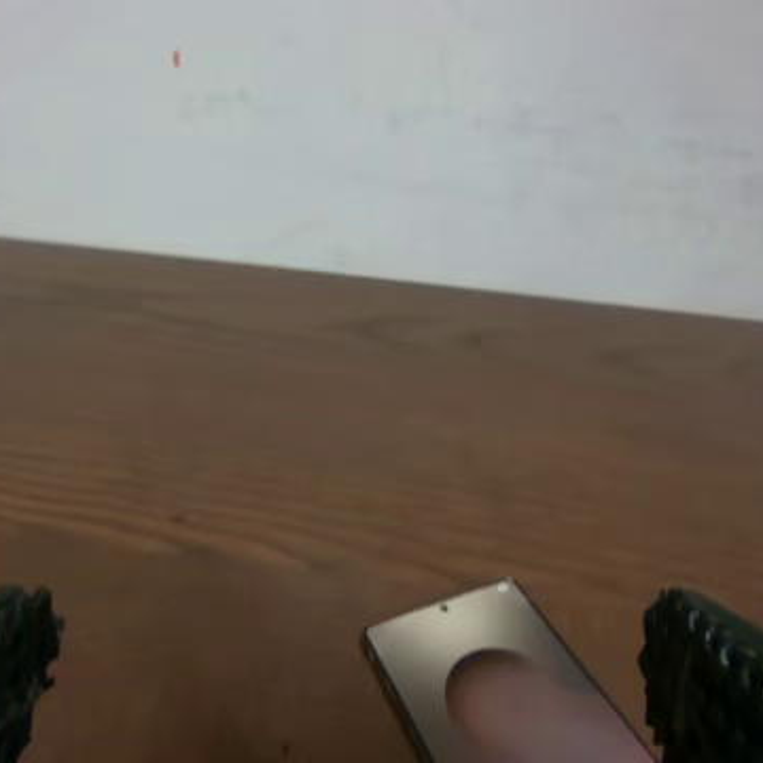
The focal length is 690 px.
The distance between the lens and the phone is 26cm.
The lateral correction needed for the phone is to the right.
To be aimed dead at the phone, I should move in my camera view down.
